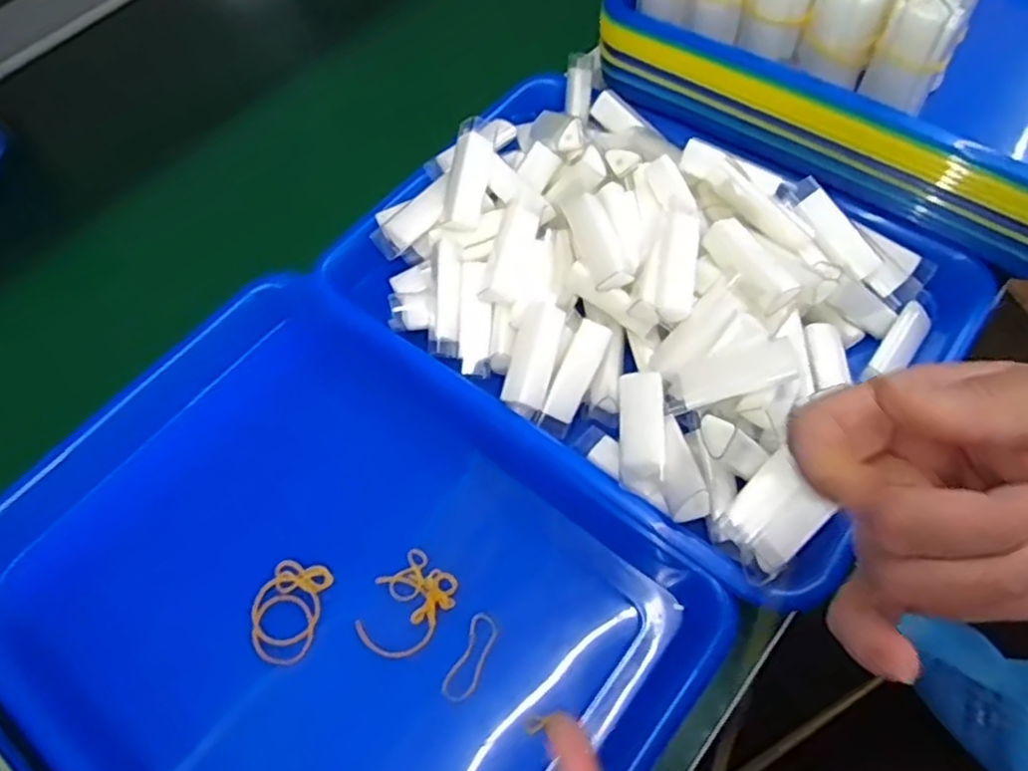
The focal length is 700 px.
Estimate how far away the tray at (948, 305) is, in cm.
39.5
